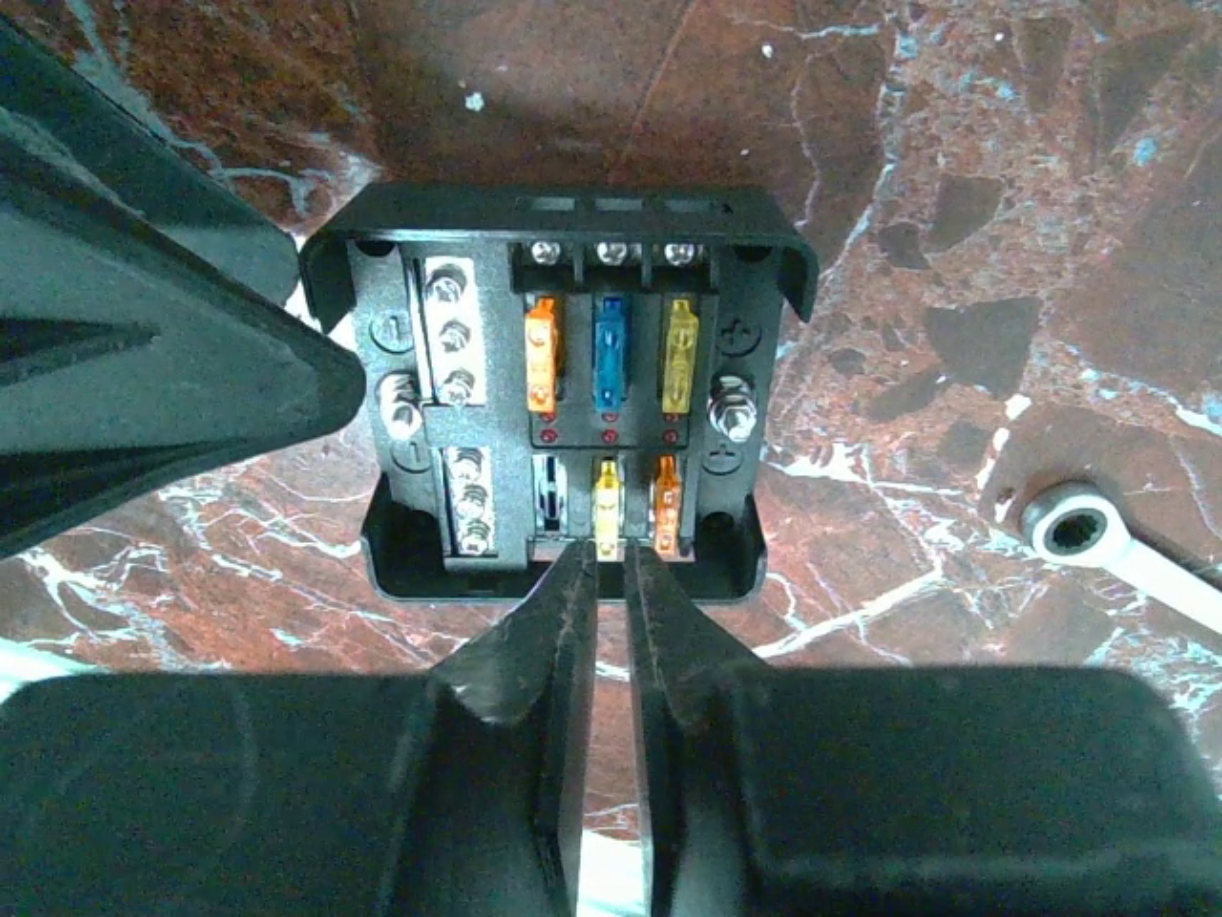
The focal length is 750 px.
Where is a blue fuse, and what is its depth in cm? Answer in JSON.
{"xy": [613, 314], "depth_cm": 13.4}
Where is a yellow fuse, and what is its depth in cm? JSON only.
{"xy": [684, 325], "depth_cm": 13.2}
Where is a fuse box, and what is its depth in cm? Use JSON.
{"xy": [566, 344], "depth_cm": 14.1}
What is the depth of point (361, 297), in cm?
14.4
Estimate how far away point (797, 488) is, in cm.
19.2
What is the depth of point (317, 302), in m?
0.129
